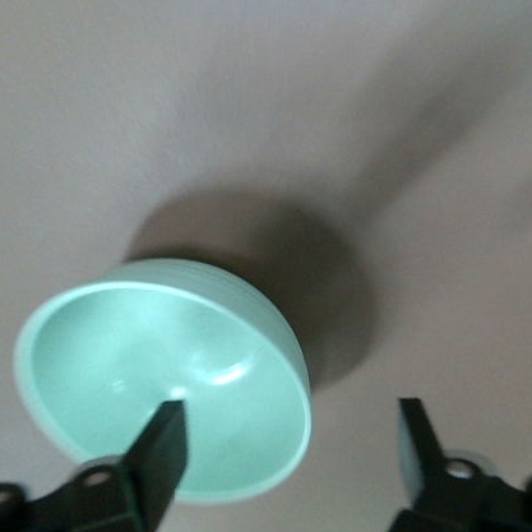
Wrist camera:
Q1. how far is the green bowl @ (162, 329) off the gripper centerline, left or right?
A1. Left 7.3 cm

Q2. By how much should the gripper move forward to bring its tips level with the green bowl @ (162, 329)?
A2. Approximately 9.2 cm

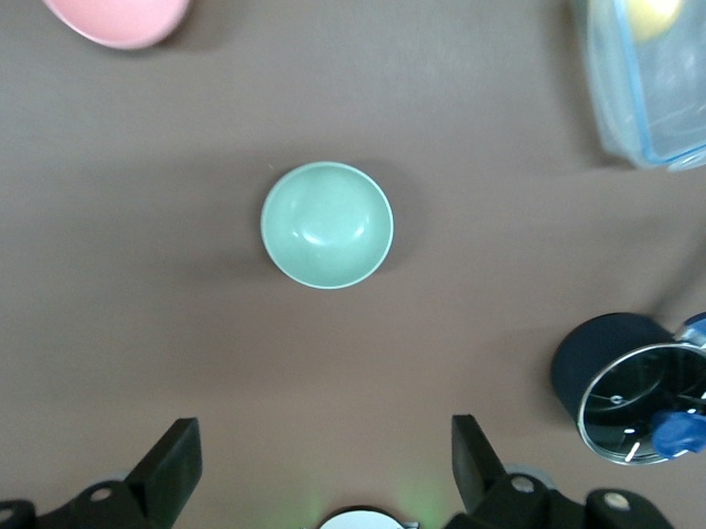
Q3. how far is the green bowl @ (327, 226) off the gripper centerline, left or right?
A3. Left 1.9 cm

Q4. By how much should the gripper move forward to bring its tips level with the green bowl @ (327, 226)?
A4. Approximately 33.0 cm

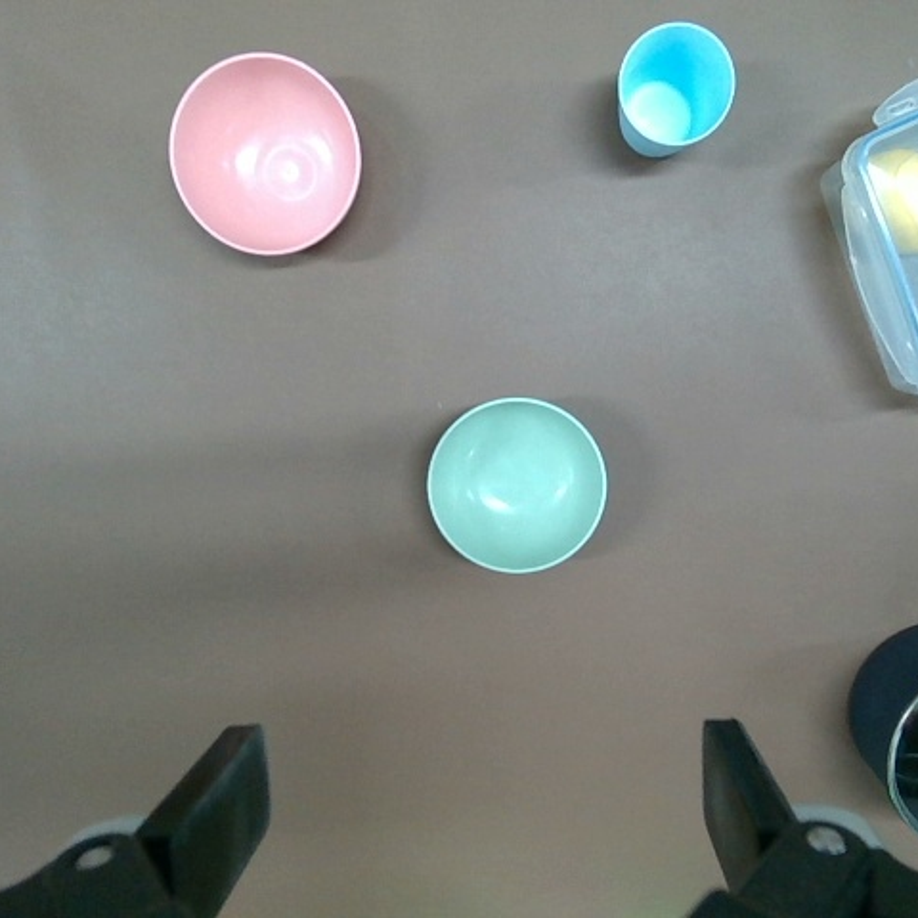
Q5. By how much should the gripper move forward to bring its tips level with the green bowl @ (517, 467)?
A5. Approximately 44.4 cm

